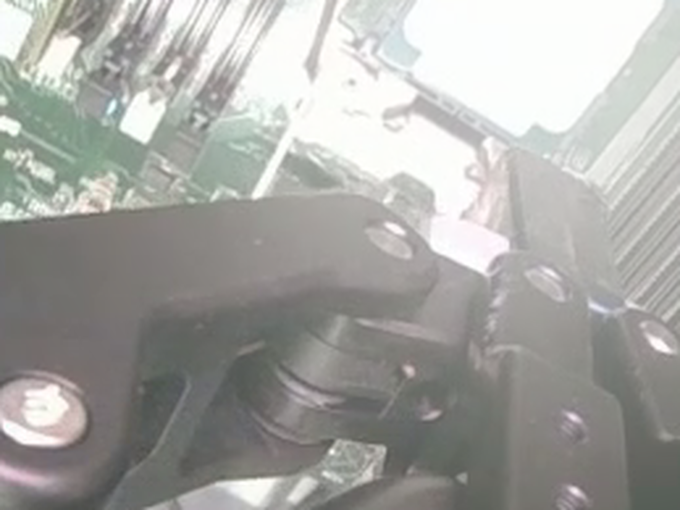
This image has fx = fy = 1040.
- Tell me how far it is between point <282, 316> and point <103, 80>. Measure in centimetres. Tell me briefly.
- The distance of point <282, 316> from point <103, 80> is about 13.8 cm.
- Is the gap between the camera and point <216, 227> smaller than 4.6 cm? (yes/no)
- no
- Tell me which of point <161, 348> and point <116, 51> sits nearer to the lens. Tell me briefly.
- Of point <161, 348> and point <116, 51>, the one in front from the camera's view is point <161, 348>.
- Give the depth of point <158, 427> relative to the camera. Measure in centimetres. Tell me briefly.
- The depth of point <158, 427> is 9.9 cm.
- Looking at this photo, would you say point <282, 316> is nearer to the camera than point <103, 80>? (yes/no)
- yes
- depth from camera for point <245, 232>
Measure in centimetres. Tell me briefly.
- The depth of point <245, 232> is 10.3 cm.
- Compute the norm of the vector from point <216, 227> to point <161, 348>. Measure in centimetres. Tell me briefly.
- A straight line from point <216, 227> to point <161, 348> would be 1.7 cm long.
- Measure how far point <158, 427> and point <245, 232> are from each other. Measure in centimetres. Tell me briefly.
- Point <158, 427> and point <245, 232> sit about 2.0 cm from each other.
